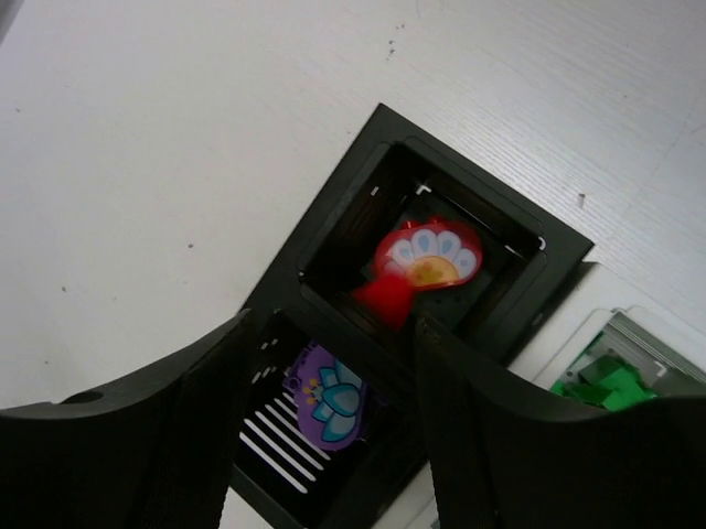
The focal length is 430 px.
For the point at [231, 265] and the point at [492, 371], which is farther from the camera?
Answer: The point at [231, 265]
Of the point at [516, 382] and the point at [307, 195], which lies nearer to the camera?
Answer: The point at [516, 382]
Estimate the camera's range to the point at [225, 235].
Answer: 13.9 in
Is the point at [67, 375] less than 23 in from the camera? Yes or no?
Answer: Yes
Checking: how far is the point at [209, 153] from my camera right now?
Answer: 14.0 in
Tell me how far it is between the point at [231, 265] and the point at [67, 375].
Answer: 7.9 in
